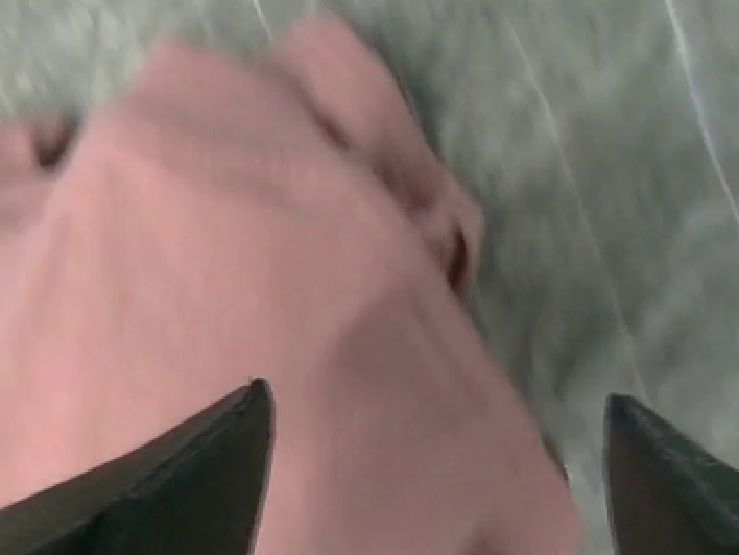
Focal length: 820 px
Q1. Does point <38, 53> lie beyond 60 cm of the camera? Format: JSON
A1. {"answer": false}

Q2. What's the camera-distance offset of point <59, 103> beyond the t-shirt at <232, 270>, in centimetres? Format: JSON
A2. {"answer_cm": 5.8}

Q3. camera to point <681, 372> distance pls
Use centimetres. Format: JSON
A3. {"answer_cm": 22.1}

